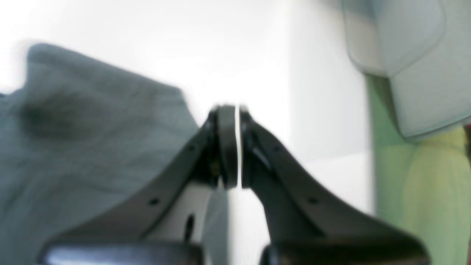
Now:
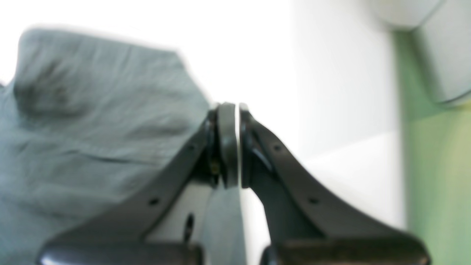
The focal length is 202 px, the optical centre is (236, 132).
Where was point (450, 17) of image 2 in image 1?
[421, 73]
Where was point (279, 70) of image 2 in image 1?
[287, 88]
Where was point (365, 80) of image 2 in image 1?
[351, 109]
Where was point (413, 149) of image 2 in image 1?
[379, 169]
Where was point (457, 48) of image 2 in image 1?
[422, 98]
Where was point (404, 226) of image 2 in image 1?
hidden
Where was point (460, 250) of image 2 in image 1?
hidden
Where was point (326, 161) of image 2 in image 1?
[314, 167]
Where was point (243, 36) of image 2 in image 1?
[263, 54]
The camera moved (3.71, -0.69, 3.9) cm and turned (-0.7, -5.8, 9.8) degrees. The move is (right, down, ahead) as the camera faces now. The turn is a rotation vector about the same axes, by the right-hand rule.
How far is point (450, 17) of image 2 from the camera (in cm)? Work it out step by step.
Same point in image 1: (421, 73)
Lens distortion: too large to triangulate
Depth by eye ≈ 20.7 cm
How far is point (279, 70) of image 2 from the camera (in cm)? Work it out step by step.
Same point in image 1: (287, 88)
Lens distortion: small
Without the rotation = (287, 88) rotated by (0.7, 5.8, -9.8) degrees = (301, 74)
Disparity in x = 301 - 279 = 22 px
Pixels from centre = 301 - 236 = 65 px
Depth = (focal length × move right - pixels from centre × move ahead) / disparity = (202 × 3.71 - 65 × 3.9) / 22 = (749.42 - 253.5) / 22 = 495.92 / 22 = 22.5 cm
